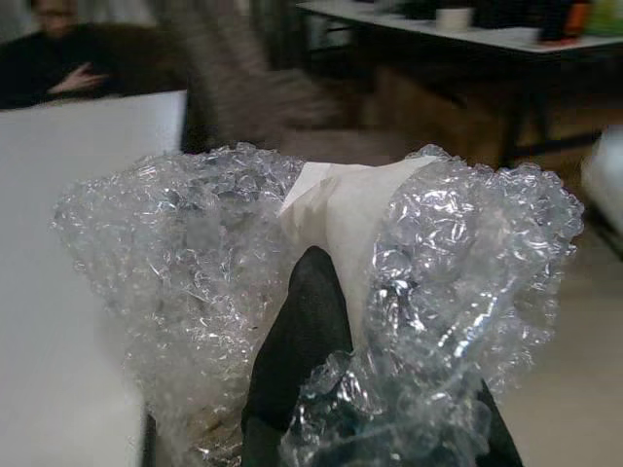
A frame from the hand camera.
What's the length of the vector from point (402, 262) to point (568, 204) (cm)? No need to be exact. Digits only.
4
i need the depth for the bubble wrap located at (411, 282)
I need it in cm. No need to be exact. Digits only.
7
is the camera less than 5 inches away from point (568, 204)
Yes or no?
Yes.
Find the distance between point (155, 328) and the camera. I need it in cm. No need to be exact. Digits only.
11
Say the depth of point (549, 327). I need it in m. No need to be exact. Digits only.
0.08
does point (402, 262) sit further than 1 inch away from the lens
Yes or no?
Yes.
